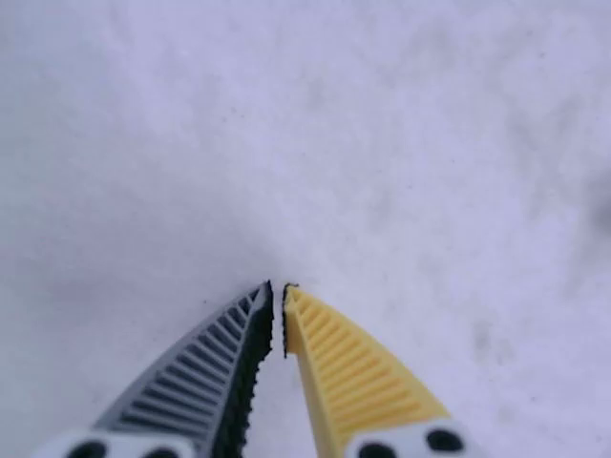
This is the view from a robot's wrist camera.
The camera is separated from point [528, 163] by 4.4 inches.
The distance between the lens and point [106, 259] is 5.1 inches.
Between point [591, 428] and point [585, 181], the one more in the foreground is point [585, 181].
The estimated depth of point [350, 98] from the camera is 4.4 inches.
Measured point to point, point [106, 259] and point [585, 181] are 5.3 inches apart.
